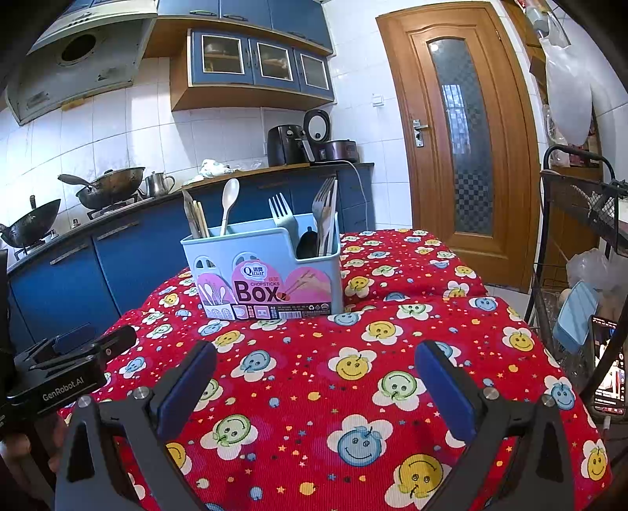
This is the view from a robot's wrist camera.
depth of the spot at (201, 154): 115 cm.
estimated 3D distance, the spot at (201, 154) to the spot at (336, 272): 131 cm.
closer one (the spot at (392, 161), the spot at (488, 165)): The spot at (488, 165).
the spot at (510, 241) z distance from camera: 108 cm.
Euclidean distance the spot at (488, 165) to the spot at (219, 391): 153 cm.
